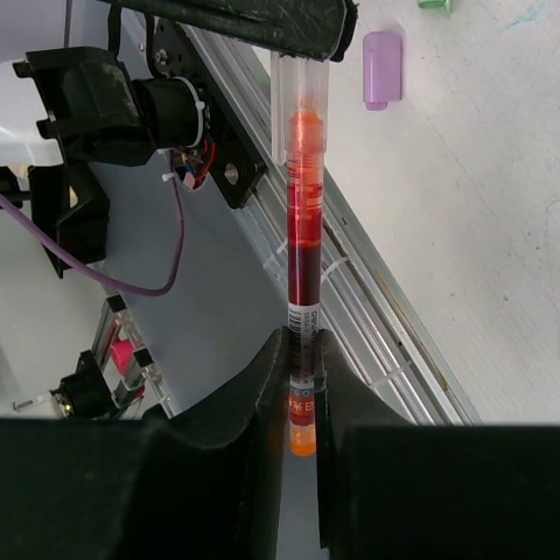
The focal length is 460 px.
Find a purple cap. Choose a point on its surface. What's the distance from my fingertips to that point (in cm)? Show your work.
Where the fingertips would meet: pixel (305, 338), depth ≈ 14.9 cm
Purple cap: pixel (383, 46), depth ≈ 27.4 cm
Ahead = object depth - fingertip depth = 27.4 - 14.9 = 12.5 cm
Right of the fingertips ≈ 4.2 cm
Down from the fingertips ≈ -16.2 cm
Straight-line distance = √(ahead² + right² + down²) = √(12.5² + 4.2² + (-16.2)²) = 20.9 cm
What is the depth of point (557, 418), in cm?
28.1
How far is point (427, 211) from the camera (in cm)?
30.4
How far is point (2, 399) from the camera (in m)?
1.90
